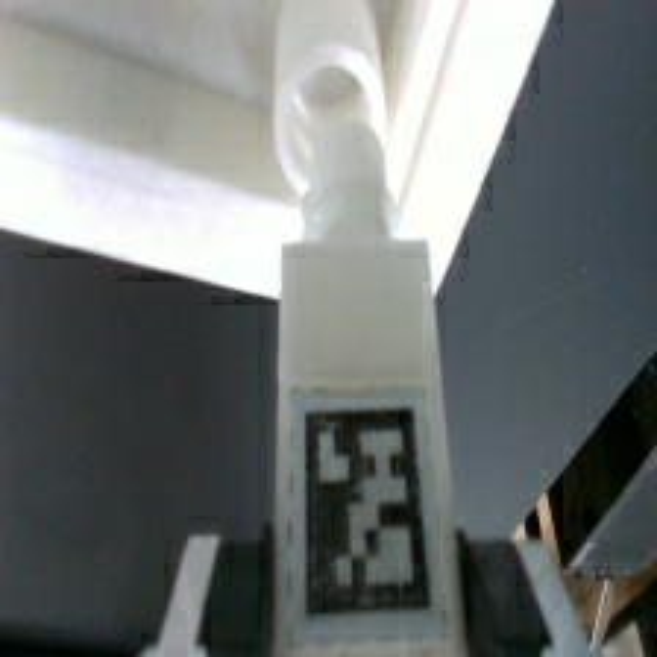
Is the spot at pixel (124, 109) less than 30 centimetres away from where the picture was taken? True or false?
True
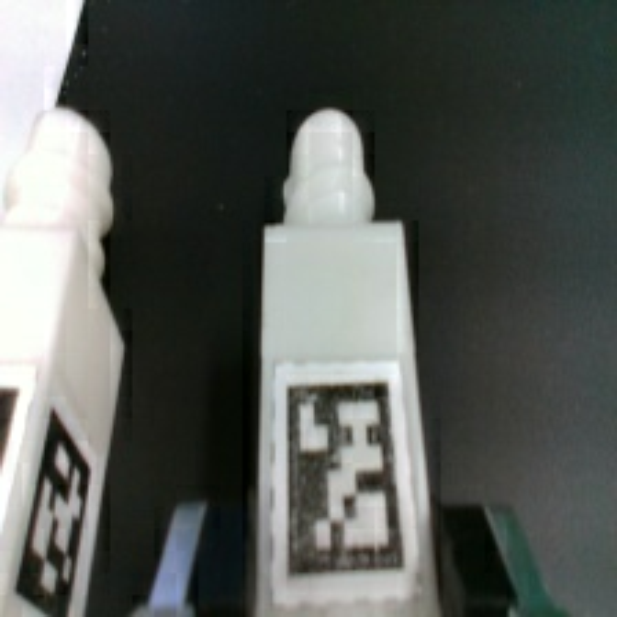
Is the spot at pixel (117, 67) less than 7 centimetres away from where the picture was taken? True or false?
False
